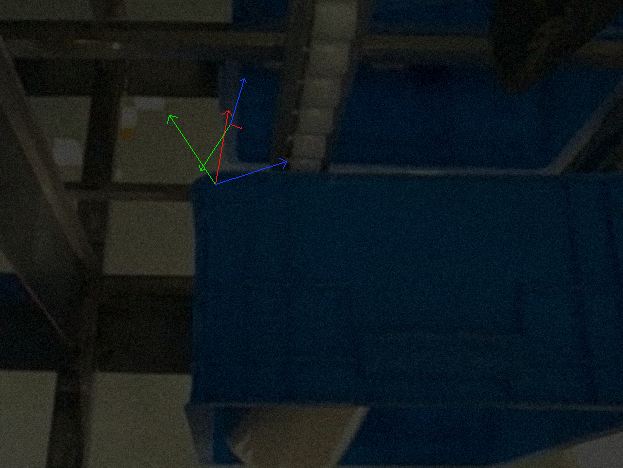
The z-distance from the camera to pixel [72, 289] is 886 millimeters.
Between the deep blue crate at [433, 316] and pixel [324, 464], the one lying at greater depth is pixel [324, 464].
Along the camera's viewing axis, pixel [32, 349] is 934 millimeters out.
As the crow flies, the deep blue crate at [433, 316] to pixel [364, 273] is 51 millimeters.
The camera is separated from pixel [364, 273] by 593 millimeters.
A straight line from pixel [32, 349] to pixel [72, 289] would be 101 millimeters long.
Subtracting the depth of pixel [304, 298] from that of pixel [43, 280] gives 176 millimeters.
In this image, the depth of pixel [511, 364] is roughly 581 millimeters.
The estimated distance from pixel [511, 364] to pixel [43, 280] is 398 millimeters.
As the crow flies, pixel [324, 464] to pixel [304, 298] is 357 millimeters.
